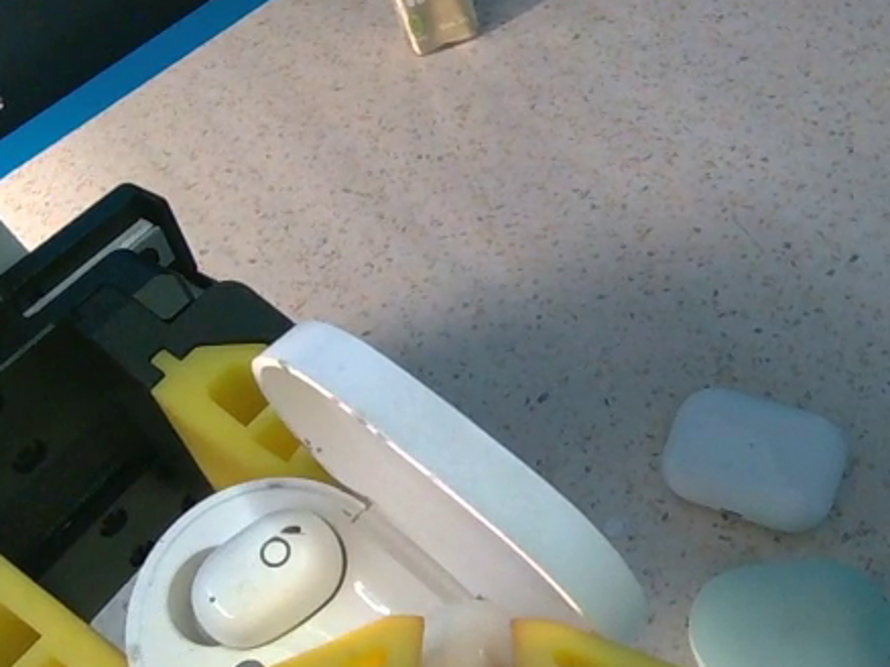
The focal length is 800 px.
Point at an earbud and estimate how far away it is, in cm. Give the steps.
Location: (263, 580)
Edge pixels: (202, 626), (334, 531)
Apparent size = √((334 − 202)² + (626 − 531)²) = 163 px
Physical size ≈ 2.1 cm
Depth = focal length × physical size / apparent size = 800 × 2.1 / 163 = 10.3 cm
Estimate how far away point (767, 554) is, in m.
0.279
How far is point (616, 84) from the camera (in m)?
0.424
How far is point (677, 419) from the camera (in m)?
0.295
